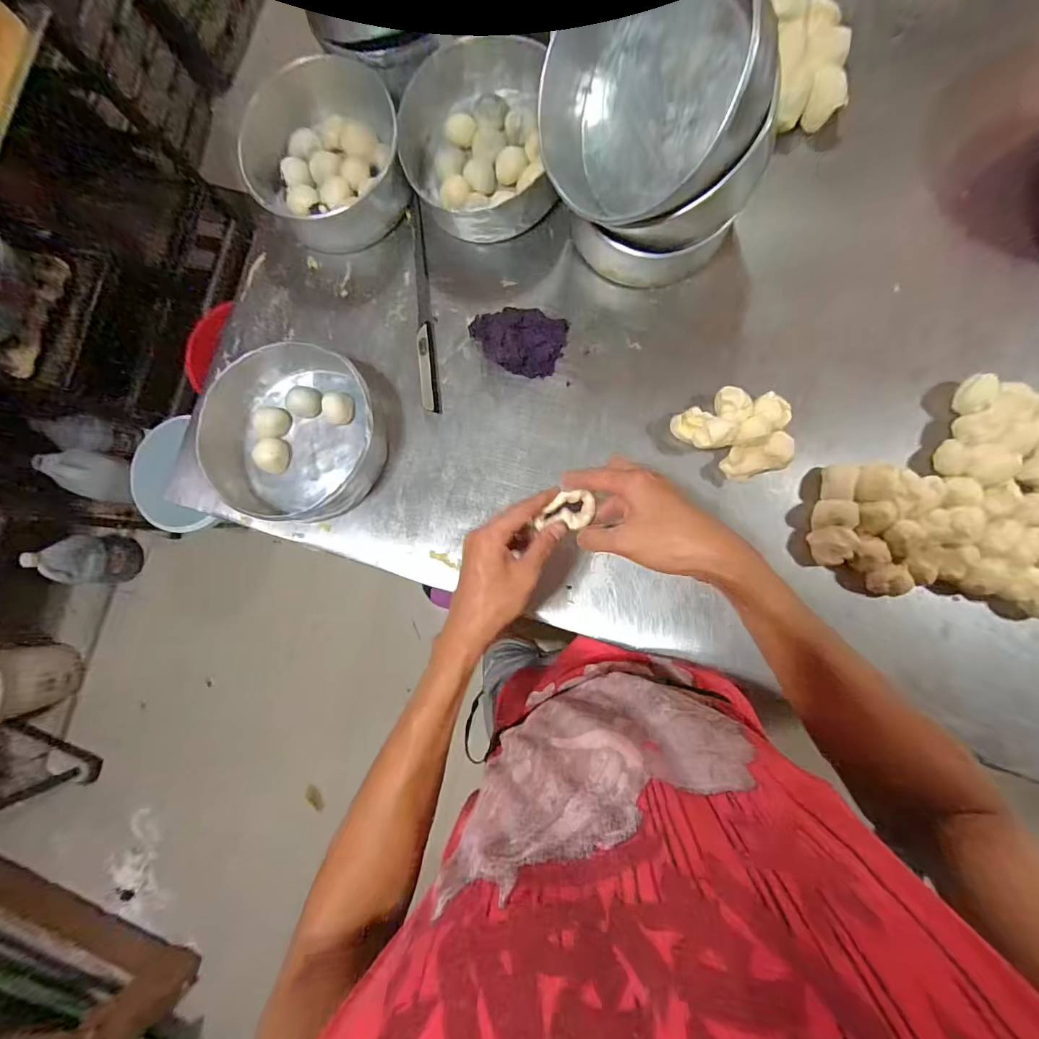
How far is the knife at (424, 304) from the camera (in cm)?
59.4
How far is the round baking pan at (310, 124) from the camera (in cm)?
59.5
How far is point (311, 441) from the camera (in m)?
0.532
